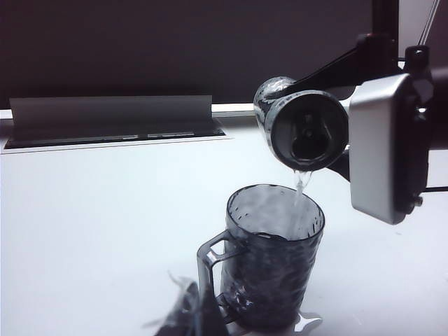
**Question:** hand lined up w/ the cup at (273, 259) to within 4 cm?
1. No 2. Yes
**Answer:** 1

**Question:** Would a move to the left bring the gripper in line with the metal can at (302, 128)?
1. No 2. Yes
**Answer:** 1

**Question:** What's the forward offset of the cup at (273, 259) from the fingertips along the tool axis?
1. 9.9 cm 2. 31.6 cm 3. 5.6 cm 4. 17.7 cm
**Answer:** 1

